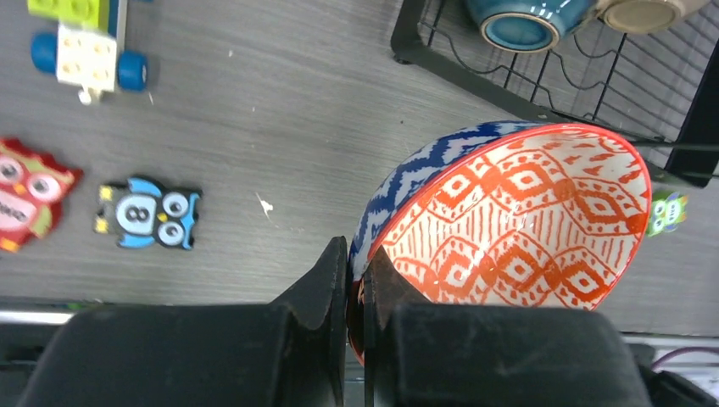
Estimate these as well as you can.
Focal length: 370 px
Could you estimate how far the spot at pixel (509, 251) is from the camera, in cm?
Roughly 17.7cm.
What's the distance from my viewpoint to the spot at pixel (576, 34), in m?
Roughly 0.385m.
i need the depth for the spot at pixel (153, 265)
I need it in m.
Roughly 0.301m.
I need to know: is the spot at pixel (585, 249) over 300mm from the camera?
No.
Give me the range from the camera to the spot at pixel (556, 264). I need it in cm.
Roughly 16.6cm.
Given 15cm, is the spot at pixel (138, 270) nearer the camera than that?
No.
